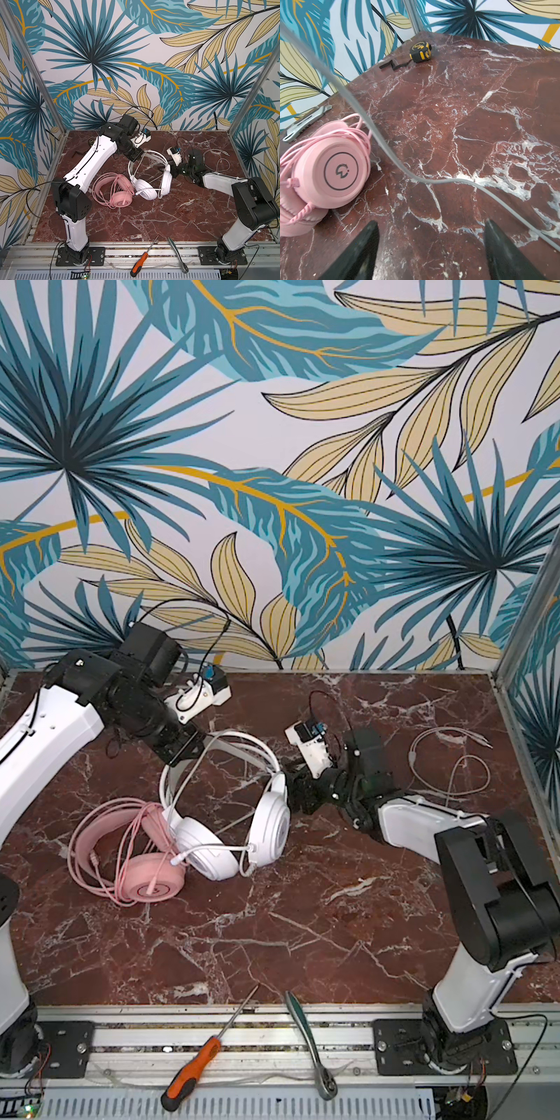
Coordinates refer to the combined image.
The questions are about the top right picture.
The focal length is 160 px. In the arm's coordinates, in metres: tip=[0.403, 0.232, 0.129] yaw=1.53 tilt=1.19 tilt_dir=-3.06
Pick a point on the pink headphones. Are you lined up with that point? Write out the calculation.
Pink headphones: pixel (326, 175)
Where the gripper would land if it went straight down: (457, 252)
Error right in the picture ≈ -0.160 m
Error up in the picture ≈ 0.082 m
Picture right, in the arm's axes = (cos(yaw), sin(yaw)) = (cos(1.53), sin(1.53)) = (0.041, 0.999)
Picture up, in the arm's axes = (-sin(yaw), cos(yaw)) = (-0.999, 0.041)
Move = error right × picture right + error up × picture up = -0.160 × (0.041, 0.999) + 0.082 × (-0.999, 0.041) = (-0.088, -0.156) m
New position = tip + move = (0.403, 0.232) + (-0.088, -0.156) = (0.315, 0.076) m
Distance to move = √((-0.088)² + (-0.156)²) = 0.179 m
Lined up (within 0.02 m)? 0.179 ≥ 0.02, so no
